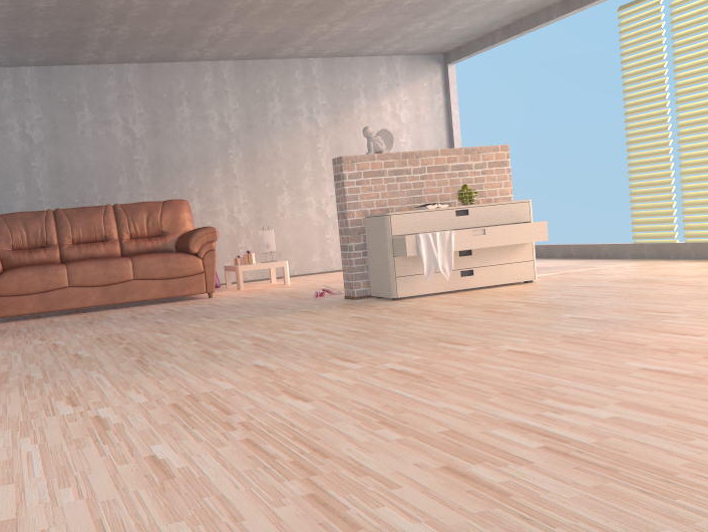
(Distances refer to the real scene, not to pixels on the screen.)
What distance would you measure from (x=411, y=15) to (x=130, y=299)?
377 cm

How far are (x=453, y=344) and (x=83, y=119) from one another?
662 cm

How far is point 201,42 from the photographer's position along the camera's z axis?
885 cm

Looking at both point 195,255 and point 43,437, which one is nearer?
point 43,437

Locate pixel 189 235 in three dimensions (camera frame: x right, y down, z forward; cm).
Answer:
(-152, -28, 818)

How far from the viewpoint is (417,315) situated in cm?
517

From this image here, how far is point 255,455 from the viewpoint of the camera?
7.57 ft

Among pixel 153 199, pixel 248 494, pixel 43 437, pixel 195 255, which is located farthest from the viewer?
pixel 153 199

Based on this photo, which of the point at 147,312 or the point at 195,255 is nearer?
the point at 147,312

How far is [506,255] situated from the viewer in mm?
6527

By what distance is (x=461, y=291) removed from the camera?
6439 millimetres

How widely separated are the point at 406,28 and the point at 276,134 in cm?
193

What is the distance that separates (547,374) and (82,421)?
1585 mm

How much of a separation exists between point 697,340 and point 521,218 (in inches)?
125

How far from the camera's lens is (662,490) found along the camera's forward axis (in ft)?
5.78

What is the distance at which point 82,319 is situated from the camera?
23.2 feet

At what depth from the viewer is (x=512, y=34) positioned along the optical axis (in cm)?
949

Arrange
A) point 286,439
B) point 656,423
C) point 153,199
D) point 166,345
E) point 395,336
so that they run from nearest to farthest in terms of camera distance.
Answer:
point 656,423 → point 286,439 → point 395,336 → point 166,345 → point 153,199

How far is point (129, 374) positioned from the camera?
3901 millimetres

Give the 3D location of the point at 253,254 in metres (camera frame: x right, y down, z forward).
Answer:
(-1.03, -0.12, 9.06)

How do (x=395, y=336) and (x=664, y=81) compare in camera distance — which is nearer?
(x=395, y=336)

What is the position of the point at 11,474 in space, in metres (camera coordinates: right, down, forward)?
(-0.92, 0.56, 2.33)

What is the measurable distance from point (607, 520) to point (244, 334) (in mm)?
3568
